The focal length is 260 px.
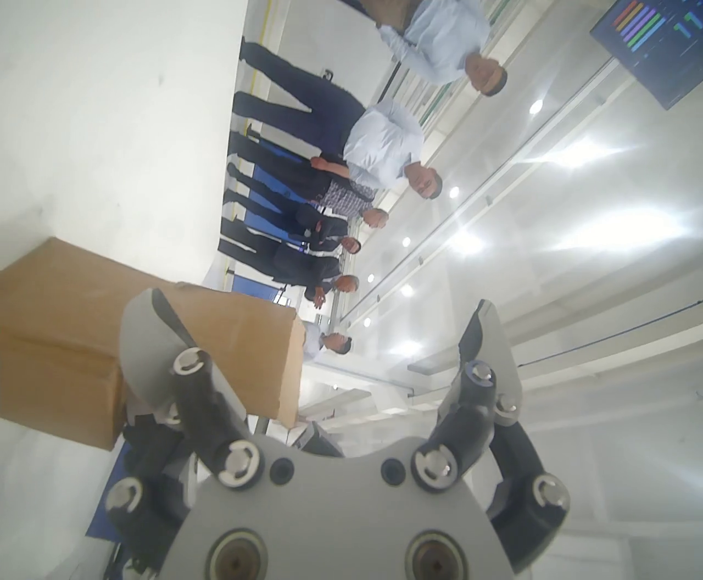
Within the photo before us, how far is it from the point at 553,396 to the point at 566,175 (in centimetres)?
299.8

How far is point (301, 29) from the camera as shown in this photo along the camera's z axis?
2042 millimetres

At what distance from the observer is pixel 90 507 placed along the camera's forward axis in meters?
0.341

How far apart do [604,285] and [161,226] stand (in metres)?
4.483

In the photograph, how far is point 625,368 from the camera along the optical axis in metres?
2.882

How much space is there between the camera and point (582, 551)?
2.702 metres

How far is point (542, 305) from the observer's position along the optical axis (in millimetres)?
3819

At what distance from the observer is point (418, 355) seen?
589.2cm

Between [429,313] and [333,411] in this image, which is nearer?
[429,313]

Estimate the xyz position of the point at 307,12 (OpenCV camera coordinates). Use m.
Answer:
(-0.273, -2.211, 1.962)

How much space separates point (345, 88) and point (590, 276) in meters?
3.569

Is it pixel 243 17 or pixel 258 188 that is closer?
pixel 243 17

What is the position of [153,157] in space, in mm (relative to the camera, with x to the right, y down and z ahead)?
(-174, -122, 234)

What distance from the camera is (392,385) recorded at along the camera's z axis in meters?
5.728

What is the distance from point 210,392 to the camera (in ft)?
0.245

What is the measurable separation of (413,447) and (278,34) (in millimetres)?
2992

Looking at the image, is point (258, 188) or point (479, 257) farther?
point (479, 257)

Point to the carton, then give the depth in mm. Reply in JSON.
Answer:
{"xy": [83, 341], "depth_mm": 117}
